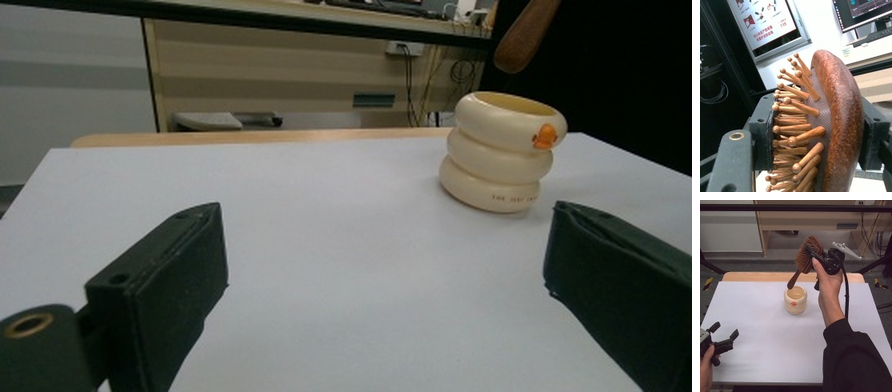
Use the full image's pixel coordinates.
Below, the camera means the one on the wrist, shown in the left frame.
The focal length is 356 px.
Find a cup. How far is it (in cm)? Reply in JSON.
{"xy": [499, 152], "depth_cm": 31.9}
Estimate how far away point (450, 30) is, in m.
1.358
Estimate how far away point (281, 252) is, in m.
0.257
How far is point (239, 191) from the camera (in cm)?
32.4
